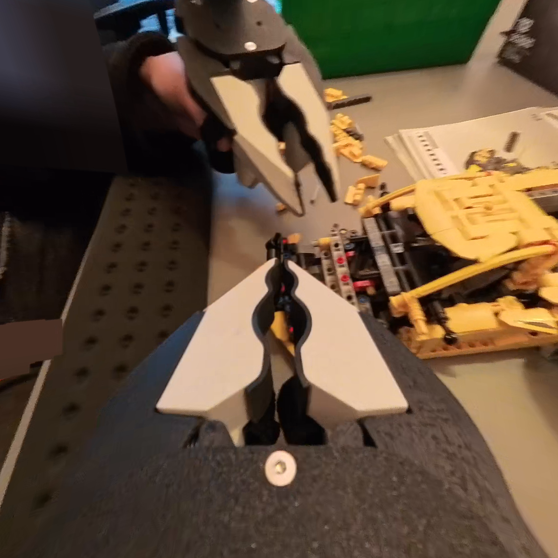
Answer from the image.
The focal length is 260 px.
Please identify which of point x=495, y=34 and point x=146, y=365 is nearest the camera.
Point x=146, y=365
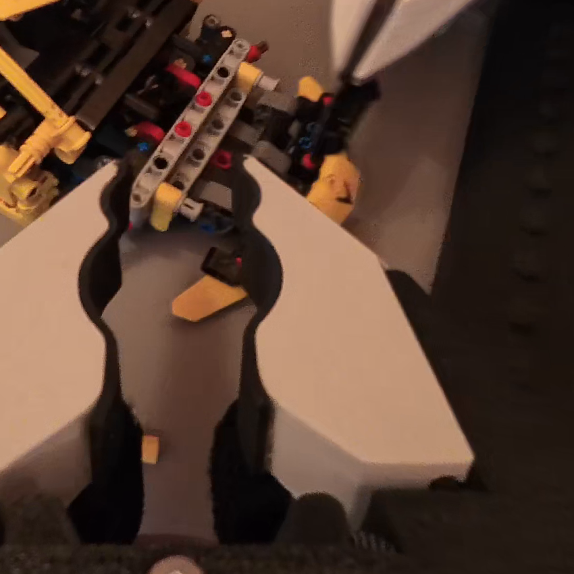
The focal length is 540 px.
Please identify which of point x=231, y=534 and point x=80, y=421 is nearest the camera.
Point x=80, y=421
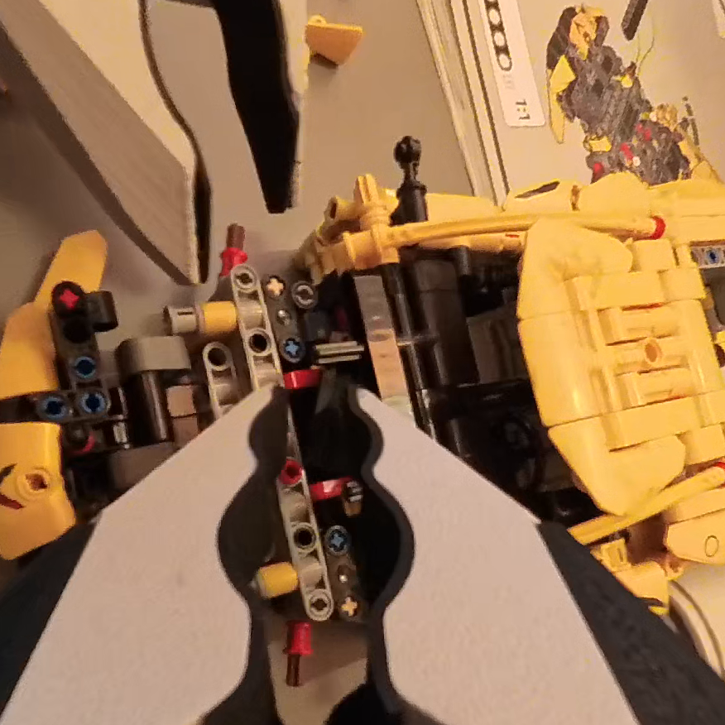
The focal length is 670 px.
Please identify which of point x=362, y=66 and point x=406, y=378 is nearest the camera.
Point x=406, y=378
